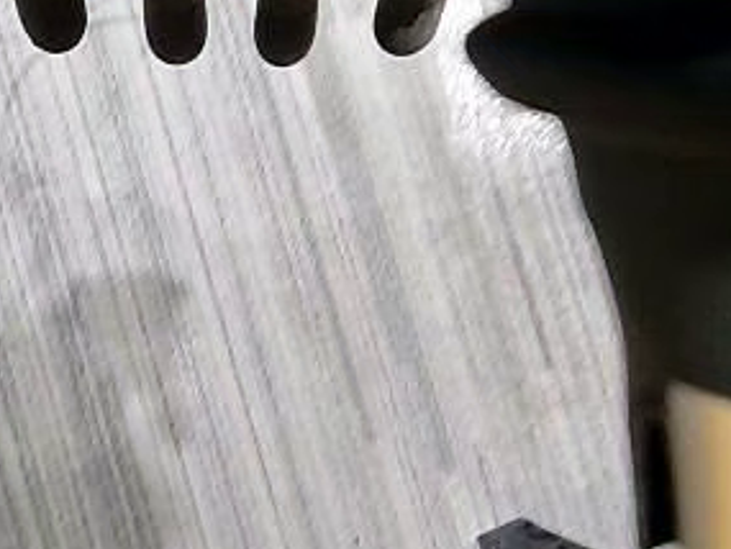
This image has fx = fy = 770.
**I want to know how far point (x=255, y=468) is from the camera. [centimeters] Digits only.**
59.4

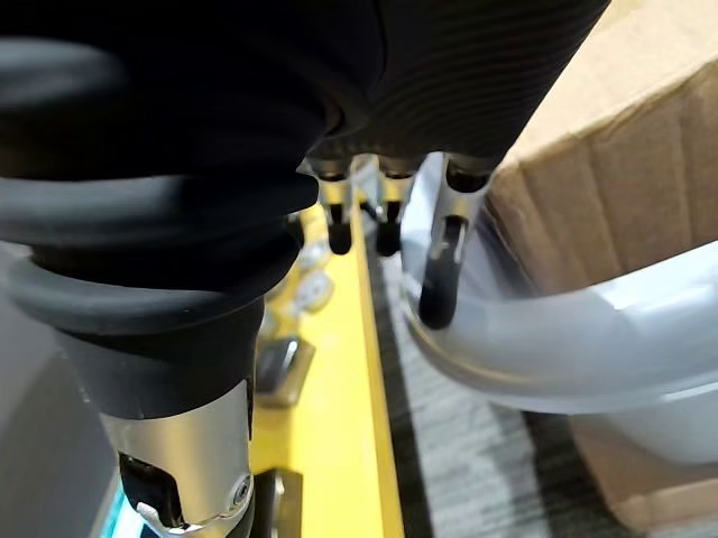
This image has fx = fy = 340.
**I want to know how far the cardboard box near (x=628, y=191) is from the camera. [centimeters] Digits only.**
16.9

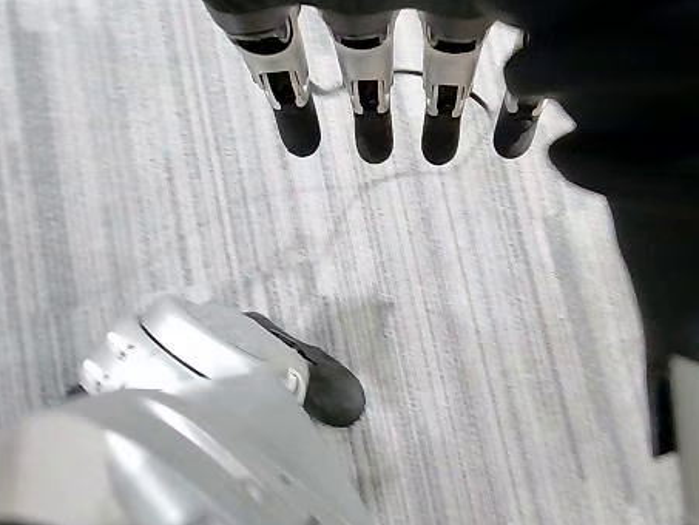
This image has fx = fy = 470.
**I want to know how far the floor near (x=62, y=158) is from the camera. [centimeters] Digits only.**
54.9

